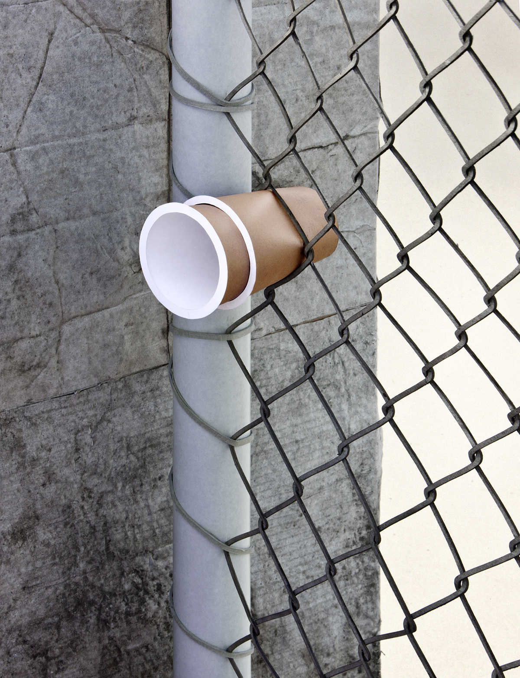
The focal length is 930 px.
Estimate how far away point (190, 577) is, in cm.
72.7
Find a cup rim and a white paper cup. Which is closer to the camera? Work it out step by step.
Cup rim: pixel (215, 243), depth ≈ 60.5 cm
White paper cup: pixel (189, 259), depth ≈ 66.9 cm
Compare the depths: 60.5 < 66.9
Answer: cup rim
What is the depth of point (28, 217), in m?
0.917
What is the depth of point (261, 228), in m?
0.636
